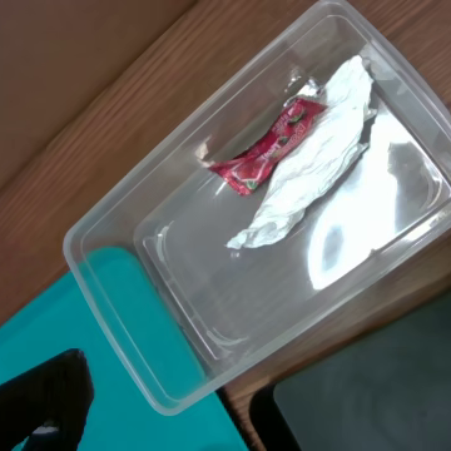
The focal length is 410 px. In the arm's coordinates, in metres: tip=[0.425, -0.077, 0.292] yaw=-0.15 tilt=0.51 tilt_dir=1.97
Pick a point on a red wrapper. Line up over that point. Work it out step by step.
Red wrapper: pixel (243, 171)
Going straight down, the gripper lands at: (373, 260)
Gap right in the image: about -0.120 m
Gap up in the image: about 0.084 m
Image right, in the arm's axes = (cos(yaw), sin(yaw)) = (cos(-0.15), sin(-0.15)) = (0.989, -0.149)
Image up, in the arm's axes = (-sin(yaw), cos(yaw)) = (0.149, 0.989)
Move = gap right * image right + gap up * image up = -0.120 * (0.989, -0.149) + 0.084 * (0.149, 0.989) = (-0.106, 0.101) m
Target = tip + move = (0.425, -0.077) + (-0.106, 0.101) = (0.319, 0.024) m
Length of the move = sqrt((-0.106)^2 + 0.101^2) = 0.146 m
Already lined up (within 0.02 m)? 0.146 >= 0.02, so no
